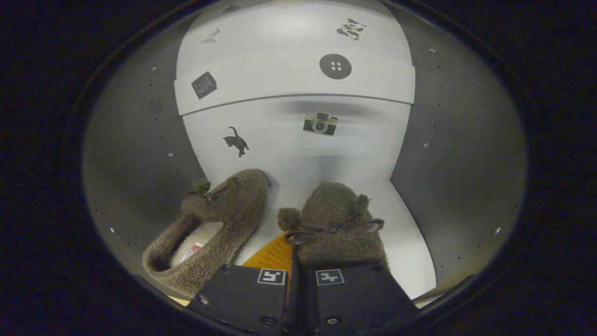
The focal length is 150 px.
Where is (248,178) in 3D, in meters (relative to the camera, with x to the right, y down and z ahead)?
(-0.070, 0.007, 0.185)

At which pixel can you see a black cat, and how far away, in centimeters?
(237, 141), 20.0 centimeters

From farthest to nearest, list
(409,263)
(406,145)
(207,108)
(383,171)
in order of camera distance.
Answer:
(383,171) > (406,145) > (207,108) > (409,263)

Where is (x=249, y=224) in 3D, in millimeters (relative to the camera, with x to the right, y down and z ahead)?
(-60, 64, 154)

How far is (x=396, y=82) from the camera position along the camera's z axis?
0.456 ft

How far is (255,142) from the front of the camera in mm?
202

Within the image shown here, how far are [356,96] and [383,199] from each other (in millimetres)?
182

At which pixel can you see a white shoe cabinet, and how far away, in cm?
(298, 154), 21.6 cm

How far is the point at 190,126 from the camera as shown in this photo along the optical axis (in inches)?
6.97

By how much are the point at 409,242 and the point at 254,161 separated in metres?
0.26

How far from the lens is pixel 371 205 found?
21.4 cm

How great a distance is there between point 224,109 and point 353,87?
0.17 m

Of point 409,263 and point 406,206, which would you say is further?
point 406,206

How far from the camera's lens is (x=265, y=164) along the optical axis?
0.23 metres

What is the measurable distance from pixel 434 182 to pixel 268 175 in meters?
0.24

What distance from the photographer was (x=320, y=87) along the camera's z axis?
6.07 inches

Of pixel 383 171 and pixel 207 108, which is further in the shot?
pixel 383 171

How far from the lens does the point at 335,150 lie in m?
0.21

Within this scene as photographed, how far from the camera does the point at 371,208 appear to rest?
209 millimetres

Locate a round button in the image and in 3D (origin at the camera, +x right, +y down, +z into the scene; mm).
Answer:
(335, 66), at (38, -146, 134)
